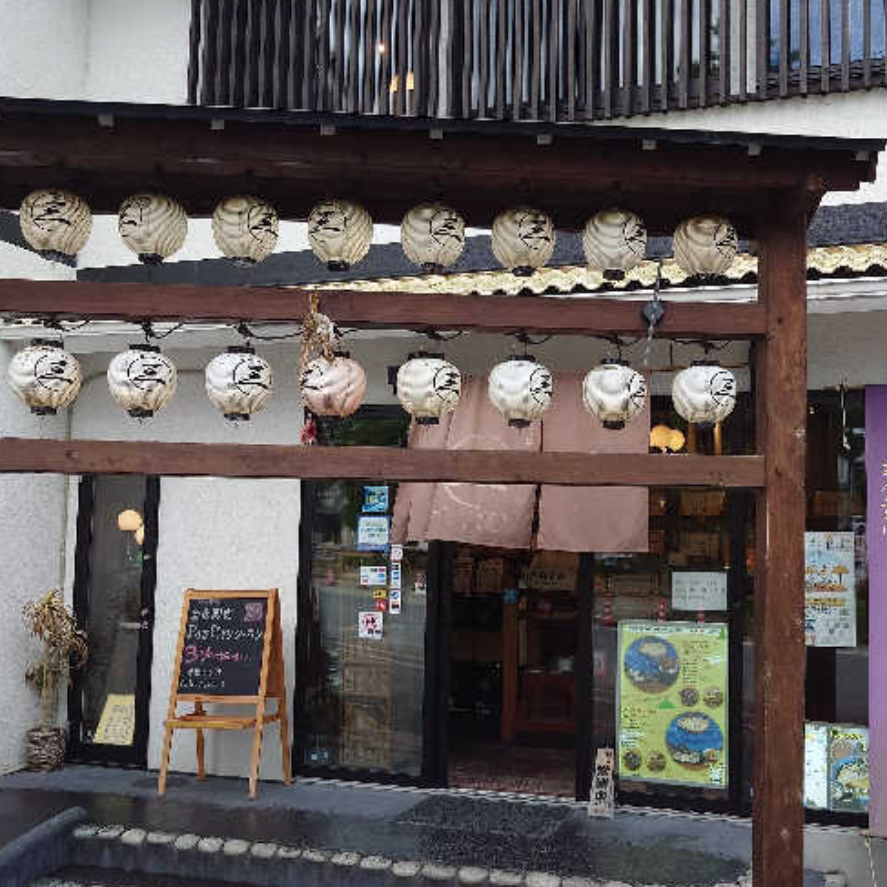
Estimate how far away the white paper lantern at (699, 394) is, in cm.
403.9
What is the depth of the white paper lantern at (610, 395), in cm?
399.6
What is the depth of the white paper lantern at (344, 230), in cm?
412.1
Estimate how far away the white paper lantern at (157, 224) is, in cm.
412.3
